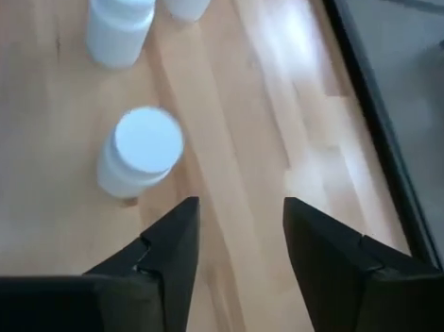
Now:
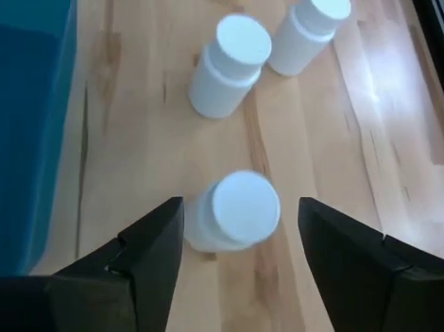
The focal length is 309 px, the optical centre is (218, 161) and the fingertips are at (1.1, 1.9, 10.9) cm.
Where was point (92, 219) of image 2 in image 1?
out of view
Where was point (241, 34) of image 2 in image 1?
out of view
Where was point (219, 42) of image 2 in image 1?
out of view
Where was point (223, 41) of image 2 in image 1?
out of view
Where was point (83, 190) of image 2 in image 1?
out of view
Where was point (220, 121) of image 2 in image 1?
[124, 70]
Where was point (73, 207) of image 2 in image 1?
out of view
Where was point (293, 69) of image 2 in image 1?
[193, 12]
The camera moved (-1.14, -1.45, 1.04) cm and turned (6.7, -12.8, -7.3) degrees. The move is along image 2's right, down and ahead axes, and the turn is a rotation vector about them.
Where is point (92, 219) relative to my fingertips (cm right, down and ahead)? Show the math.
Same point in image 1: out of view, so can't triangulate
Estimated depth ~ 19.1 cm
Right of the camera = (x - centre x) * depth / focal length = (92 - 218) * 19.1 / 309 = -7.8 cm
Down from the camera = (y - centre y) * depth / focal length = (219 - 161) * 19.1 / 309 = 3.6 cm
From the fingertips = (right, down, depth) - fingertips = (-7.8, 3.6, 19.1) - (1.1, 1.9, 10.9) = (-8.9, 1.7, 8.2) cm
Is that point where the fingertips would close? no
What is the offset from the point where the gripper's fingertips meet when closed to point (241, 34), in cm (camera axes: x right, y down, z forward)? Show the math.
Same point in image 1: out of view, so can't triangulate
Estimated depth ~ 18.3 cm
Right of the camera = (x - centre x) * depth / focal length = (241 - 218) * 18.3 / 309 = 1.4 cm
Down from the camera = (y - centre y) * depth / focal length = (34 - 161) * 18.3 / 309 = -7.5 cm
From the fingertips = (right, down, depth) - fingertips = (1.4, -7.5, 18.3) - (1.1, 1.9, 10.9) = (0.3, -9.4, 7.4) cm
Is that point where the fingertips would close? no
